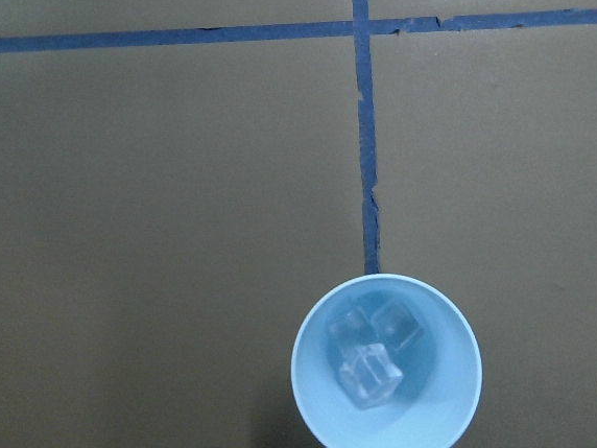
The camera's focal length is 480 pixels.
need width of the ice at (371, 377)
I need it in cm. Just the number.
3

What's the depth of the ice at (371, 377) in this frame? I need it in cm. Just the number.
27

